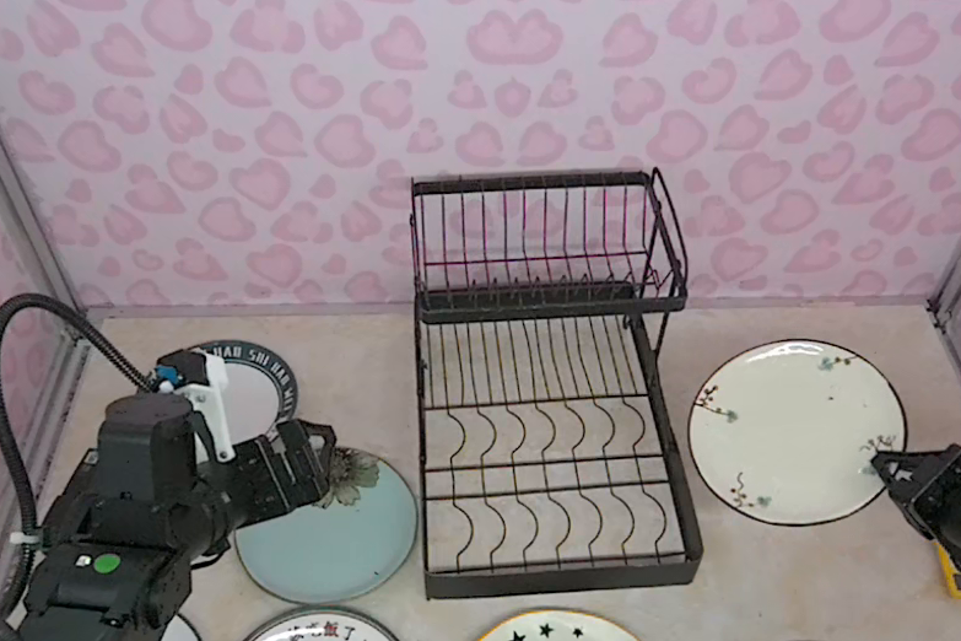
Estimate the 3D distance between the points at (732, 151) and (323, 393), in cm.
57.3
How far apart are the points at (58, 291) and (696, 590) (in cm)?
88.6
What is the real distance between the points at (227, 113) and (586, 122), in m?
0.410
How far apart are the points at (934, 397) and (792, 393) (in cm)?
33.9
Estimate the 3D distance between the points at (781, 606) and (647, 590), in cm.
14.3
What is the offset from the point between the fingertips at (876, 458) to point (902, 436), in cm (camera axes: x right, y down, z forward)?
2.2, -2.1, -0.3
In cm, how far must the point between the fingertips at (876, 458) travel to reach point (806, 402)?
9.4
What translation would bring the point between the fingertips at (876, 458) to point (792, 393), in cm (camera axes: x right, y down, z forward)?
-5.1, -6.0, 7.7
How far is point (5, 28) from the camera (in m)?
0.957
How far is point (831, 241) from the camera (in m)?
1.193
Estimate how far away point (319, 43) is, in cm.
98.4
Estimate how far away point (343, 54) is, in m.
0.991
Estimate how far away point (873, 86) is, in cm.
102.5
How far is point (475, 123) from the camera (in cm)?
105.9
